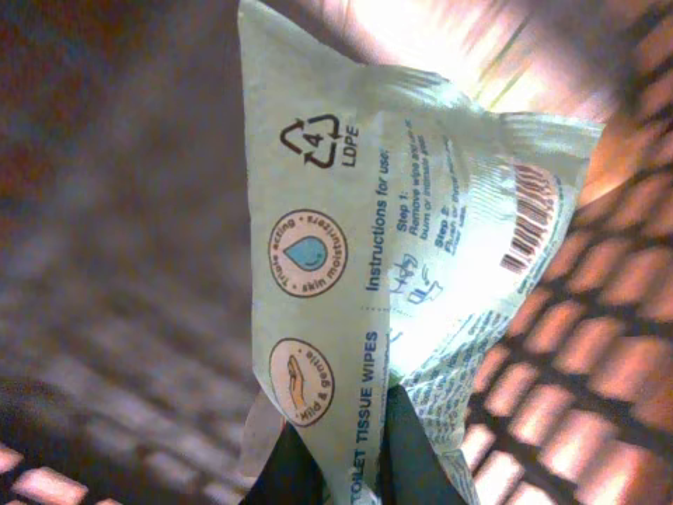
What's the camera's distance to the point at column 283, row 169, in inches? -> Close to 3.1 in.
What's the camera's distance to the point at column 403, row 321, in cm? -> 8.4 cm.
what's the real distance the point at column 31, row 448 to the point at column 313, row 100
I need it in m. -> I get 0.230 m.
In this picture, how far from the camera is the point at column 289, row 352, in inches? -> Its depth is about 3.0 in.
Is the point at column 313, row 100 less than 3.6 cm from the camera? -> No
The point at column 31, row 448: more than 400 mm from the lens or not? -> No
